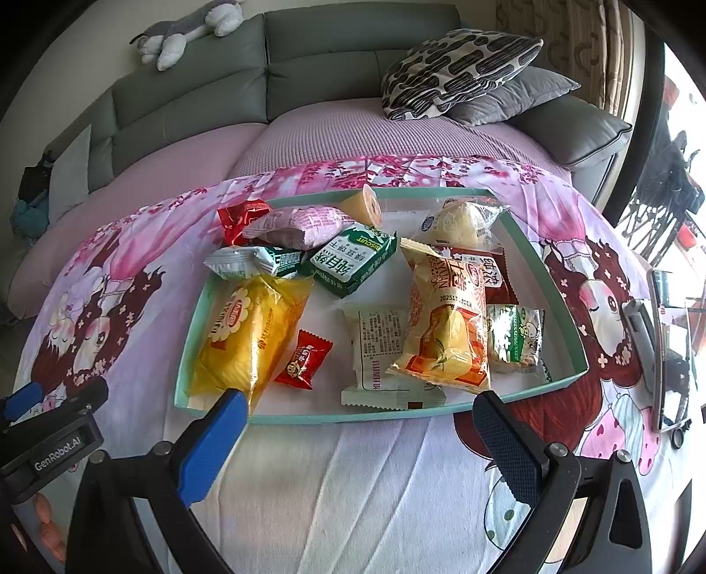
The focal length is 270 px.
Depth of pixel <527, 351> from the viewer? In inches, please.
I'd estimate 6.2 in.
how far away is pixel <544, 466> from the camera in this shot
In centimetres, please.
Around 5.4 cm.
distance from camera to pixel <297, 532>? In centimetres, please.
Roughly 12.0 cm.
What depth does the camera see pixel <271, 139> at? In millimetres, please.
Around 498 mm.
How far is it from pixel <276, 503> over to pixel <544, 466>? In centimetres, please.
Best guess: 14.9 cm.
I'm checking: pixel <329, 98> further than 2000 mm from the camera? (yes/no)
No
